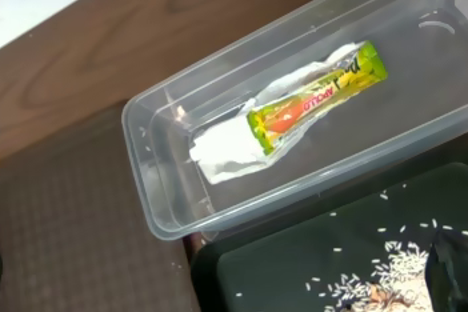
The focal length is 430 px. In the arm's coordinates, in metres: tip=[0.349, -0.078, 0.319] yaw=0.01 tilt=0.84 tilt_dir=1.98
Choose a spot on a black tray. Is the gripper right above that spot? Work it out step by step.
Black tray: pixel (447, 187)
Spot straight below the gripper: (356, 256)
Offset right in the image ≈ 0.080 m
Offset up in the image ≈ 0.056 m
Image right, in the arm's axes = (cos(yaw), sin(yaw)) = (cos(0.01), sin(0.01)) = (1.000, 0.010)
Image up, in the arm's axes = (-sin(yaw), cos(yaw)) = (-0.010, 1.000)
Move = offset right × image right + offset up × image up = 0.080 × (1.000, 0.010) + 0.056 × (-0.010, 1.000) = (0.079, 0.057) m
Goal = tip + move = (0.349, -0.078) + (0.079, 0.057) = (0.428, -0.021) m
Distance to move = √(0.079² + 0.057²) = 0.097 m
Lined up (within 0.02 m)? 0.097 ≥ 0.02, so no
